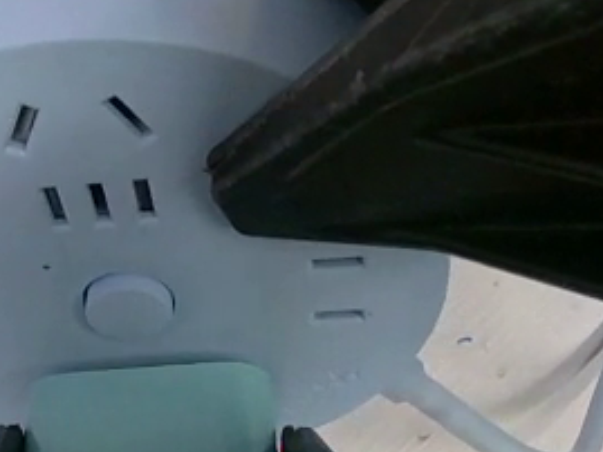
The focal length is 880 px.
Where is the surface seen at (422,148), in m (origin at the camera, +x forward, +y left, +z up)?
(0.093, -0.012, 0.008)

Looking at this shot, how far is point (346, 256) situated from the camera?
0.13m

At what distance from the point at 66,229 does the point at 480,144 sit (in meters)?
0.06

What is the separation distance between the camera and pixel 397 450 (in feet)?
0.85

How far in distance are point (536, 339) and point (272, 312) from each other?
16.0cm

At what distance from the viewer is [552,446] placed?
28.5 centimetres

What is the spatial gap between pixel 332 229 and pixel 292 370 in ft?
0.14

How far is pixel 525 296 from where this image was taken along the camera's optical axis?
0.900 ft

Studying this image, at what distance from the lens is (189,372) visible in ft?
0.44

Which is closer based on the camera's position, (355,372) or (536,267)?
(536,267)

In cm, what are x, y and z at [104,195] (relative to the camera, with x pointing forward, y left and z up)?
(12.1, 2.8, 0.4)

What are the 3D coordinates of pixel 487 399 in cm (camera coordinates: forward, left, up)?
(27.2, -5.7, -5.4)

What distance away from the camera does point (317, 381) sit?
153 mm

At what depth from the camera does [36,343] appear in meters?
0.14

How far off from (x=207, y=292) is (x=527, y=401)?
6.83 inches

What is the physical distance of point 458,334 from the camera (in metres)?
0.27

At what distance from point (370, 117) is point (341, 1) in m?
0.04

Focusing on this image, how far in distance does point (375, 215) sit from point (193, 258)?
0.104ft

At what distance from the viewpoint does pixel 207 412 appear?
131mm
